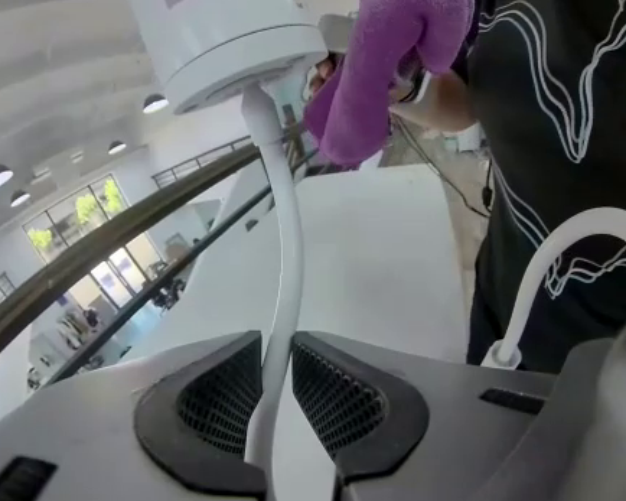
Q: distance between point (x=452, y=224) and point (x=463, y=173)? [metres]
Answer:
2.702 metres
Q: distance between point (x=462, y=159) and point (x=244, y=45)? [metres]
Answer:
3.789 metres
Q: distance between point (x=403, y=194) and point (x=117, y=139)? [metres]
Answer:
7.569 metres
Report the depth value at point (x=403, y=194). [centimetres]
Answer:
73.6 centimetres
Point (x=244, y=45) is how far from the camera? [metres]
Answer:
0.072 metres
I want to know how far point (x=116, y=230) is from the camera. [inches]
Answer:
21.3 inches
